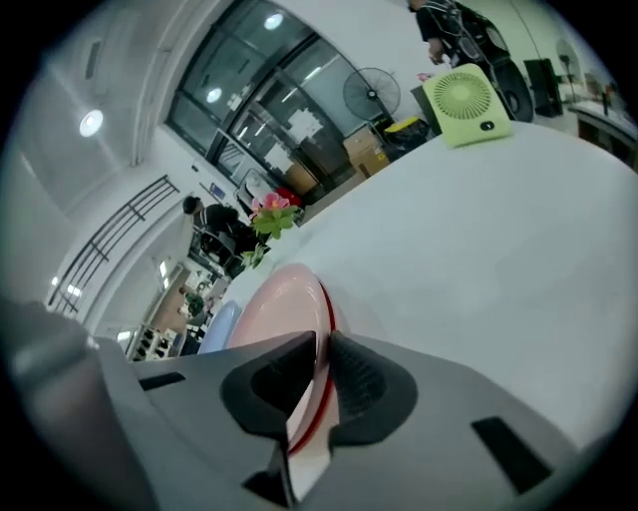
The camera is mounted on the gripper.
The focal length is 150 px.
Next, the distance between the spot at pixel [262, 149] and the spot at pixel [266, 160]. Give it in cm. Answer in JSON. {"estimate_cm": 27.3}
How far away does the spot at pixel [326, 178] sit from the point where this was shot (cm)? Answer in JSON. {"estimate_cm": 330.0}
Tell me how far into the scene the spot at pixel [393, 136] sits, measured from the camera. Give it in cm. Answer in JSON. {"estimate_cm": 163.0}
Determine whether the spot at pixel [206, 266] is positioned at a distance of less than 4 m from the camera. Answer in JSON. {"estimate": false}
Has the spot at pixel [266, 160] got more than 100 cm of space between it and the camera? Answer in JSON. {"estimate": true}
